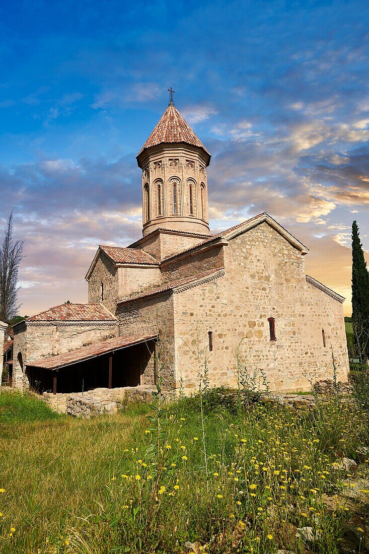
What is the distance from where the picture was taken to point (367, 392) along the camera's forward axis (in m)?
6.14

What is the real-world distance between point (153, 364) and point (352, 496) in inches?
344

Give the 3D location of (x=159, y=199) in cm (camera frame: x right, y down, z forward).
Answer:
(-125, -395, 1752)

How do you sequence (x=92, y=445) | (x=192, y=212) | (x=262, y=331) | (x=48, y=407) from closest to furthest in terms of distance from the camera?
(x=92, y=445) → (x=48, y=407) → (x=262, y=331) → (x=192, y=212)

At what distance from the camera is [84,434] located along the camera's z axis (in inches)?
263

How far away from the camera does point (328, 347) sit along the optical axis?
1480 centimetres

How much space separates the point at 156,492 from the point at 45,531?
1173 mm

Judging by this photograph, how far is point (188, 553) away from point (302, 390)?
11.7 m

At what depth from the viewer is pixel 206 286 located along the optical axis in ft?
37.6

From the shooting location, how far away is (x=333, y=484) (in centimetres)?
364

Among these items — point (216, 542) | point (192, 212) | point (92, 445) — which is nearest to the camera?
point (216, 542)

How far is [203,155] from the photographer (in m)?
18.2

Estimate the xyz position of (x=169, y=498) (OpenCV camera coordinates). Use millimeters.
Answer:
(-135, 1982, 3088)

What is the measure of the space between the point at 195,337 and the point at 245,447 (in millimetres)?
6623

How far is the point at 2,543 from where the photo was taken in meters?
2.97

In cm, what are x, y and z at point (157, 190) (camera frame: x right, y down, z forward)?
(-136, -440, 1756)

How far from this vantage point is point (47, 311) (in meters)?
15.0

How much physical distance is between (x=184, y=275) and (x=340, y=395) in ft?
26.3

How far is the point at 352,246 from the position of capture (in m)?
21.8

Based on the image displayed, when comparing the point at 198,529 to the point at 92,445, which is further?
the point at 92,445

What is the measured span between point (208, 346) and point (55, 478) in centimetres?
718

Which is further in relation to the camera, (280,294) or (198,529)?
(280,294)

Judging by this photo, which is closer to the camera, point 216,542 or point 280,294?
point 216,542
